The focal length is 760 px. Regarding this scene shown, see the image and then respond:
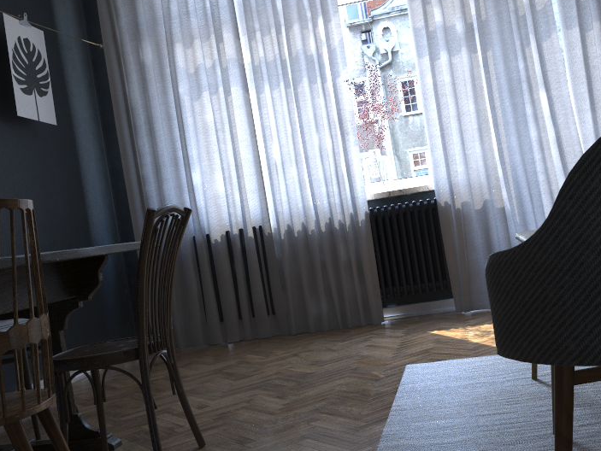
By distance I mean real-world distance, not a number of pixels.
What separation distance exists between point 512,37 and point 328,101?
1.18 m

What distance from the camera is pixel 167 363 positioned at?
8.30ft

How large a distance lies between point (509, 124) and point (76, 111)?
2.80 metres

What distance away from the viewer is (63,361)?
7.55 feet

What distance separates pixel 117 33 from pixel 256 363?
250cm

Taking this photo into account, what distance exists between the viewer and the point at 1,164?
4159 mm

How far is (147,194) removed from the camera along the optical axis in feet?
17.0

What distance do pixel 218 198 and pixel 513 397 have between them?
9.63ft

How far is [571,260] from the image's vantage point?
1.34m

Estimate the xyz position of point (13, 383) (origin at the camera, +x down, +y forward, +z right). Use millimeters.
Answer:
(814, 3942, -1480)

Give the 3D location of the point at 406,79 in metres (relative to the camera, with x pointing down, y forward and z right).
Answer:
(-0.99, 5.14, 0.72)

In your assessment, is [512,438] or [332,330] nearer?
[512,438]

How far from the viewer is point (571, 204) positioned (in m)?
1.32

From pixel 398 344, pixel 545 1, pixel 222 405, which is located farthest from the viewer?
pixel 545 1

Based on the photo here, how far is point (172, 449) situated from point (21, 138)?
8.14ft

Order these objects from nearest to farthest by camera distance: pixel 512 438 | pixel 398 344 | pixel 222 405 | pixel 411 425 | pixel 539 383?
1. pixel 512 438
2. pixel 411 425
3. pixel 539 383
4. pixel 222 405
5. pixel 398 344

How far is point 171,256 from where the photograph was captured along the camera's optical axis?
8.13ft

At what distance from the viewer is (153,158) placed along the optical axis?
5.12m

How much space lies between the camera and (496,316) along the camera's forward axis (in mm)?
1520

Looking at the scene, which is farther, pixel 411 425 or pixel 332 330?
pixel 332 330

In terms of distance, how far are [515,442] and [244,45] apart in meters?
3.53

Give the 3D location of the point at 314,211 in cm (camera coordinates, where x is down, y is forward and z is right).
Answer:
(-9, 491, 9)

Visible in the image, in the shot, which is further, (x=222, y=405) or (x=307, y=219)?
(x=307, y=219)
